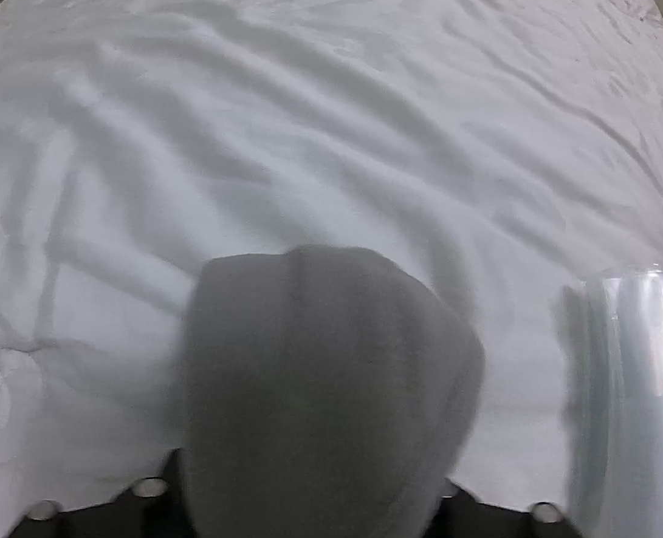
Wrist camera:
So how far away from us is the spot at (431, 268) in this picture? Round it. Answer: Somewhere near 13 cm.
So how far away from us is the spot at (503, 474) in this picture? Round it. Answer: Somewhere near 10 cm.
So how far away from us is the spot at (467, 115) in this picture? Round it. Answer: Somewhere near 17 cm.
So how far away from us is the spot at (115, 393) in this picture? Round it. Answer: Somewhere near 10 cm.
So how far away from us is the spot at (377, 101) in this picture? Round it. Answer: Somewhere near 16 cm.
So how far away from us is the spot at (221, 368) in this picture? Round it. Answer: Somewhere near 10 cm.
